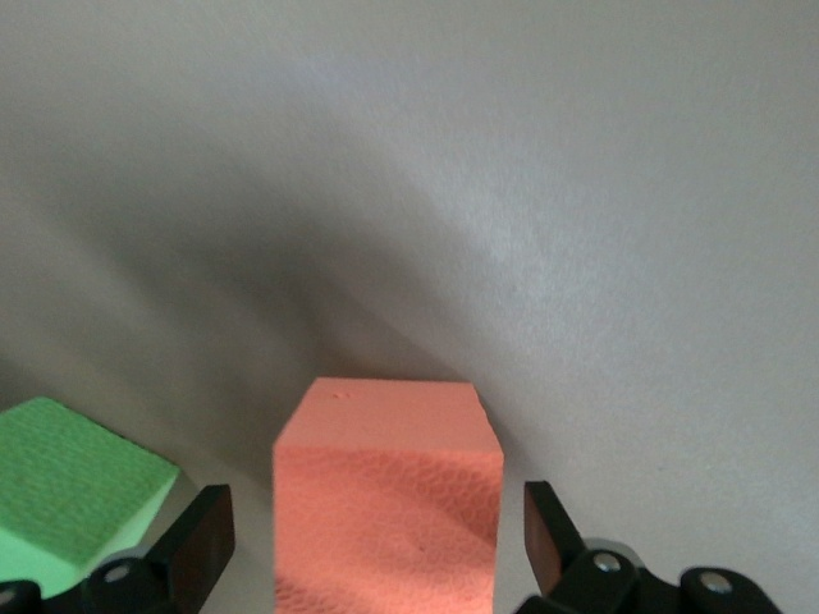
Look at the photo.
Which is closer to the end-of-arm tool, the green cube at (64, 493) or the orange cube at (384, 499)?
a. the green cube b. the orange cube
b. the orange cube
